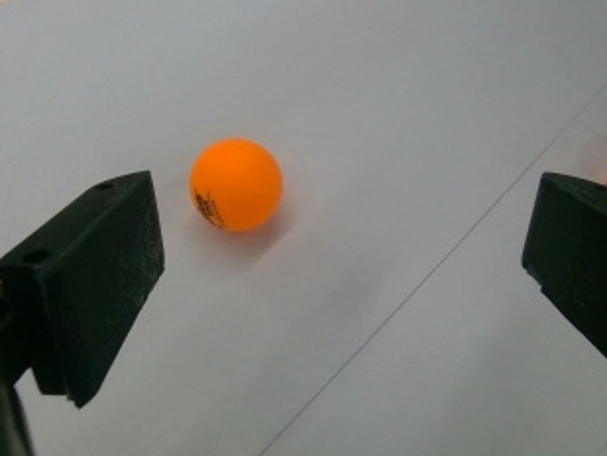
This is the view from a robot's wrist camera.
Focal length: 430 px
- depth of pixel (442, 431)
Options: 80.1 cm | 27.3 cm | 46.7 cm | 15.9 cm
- 15.9 cm
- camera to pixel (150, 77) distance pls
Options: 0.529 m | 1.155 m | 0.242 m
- 0.242 m
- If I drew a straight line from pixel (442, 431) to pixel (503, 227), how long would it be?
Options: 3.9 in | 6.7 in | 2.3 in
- 3.9 in
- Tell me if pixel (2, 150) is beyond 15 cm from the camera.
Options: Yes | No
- Yes
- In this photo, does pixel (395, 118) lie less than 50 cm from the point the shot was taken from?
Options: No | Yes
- Yes
